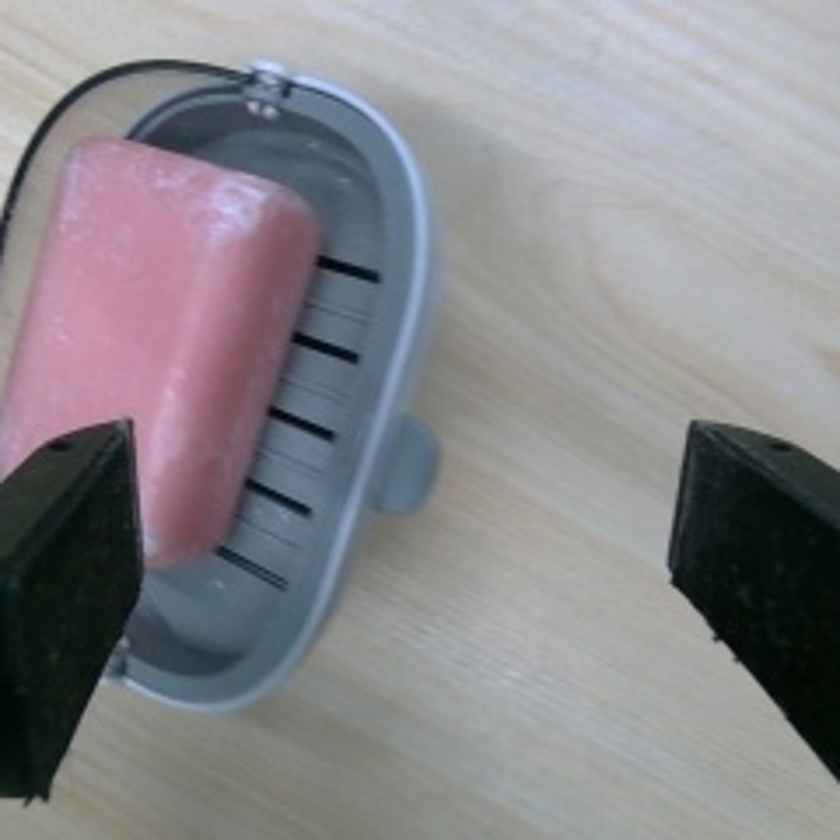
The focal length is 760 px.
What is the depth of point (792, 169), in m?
0.187
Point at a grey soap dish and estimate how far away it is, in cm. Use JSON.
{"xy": [232, 610], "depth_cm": 17.4}
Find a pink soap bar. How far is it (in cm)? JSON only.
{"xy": [180, 239], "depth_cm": 16.0}
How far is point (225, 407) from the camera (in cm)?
16.6
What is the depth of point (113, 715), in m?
0.218
